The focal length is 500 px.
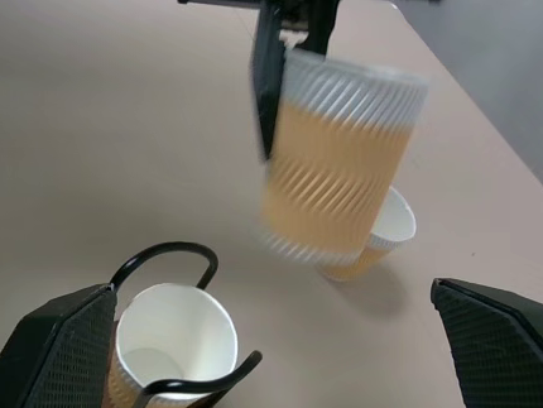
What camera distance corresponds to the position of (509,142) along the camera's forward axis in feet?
2.850

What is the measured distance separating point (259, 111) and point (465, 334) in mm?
161

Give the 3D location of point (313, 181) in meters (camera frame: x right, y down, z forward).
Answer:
(0.018, -0.010, 0.225)

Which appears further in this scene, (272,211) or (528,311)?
(272,211)

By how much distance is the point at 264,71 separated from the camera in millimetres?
231

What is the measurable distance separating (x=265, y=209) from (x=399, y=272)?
0.306 meters

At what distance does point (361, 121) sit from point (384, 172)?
0.030 m

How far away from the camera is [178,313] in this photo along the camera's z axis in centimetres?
31.1

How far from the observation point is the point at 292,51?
22.0cm

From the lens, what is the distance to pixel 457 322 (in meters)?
0.099

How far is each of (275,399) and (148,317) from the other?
128mm

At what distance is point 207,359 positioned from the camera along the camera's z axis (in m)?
0.311

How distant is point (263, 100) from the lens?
0.232 m

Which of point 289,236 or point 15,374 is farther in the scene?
point 289,236

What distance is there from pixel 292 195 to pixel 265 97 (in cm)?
4.6

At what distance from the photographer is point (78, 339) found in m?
0.078

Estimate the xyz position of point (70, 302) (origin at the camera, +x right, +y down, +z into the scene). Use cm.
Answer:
(-3.6, 1.7, 8.5)

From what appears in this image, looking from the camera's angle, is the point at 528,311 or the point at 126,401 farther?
the point at 126,401

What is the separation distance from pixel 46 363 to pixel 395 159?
18.6cm

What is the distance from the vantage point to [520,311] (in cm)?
8.2

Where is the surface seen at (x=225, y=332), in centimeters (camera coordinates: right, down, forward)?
(-2.8, 7.7, 29.3)
